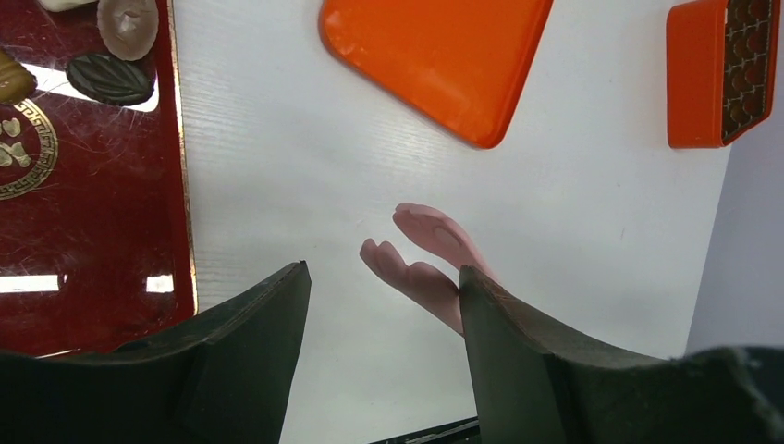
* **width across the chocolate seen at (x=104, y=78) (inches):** 0.9
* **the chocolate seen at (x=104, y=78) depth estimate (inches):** 7.7
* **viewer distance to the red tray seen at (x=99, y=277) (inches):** 8.5
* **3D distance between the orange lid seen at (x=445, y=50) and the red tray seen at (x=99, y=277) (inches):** 11.1
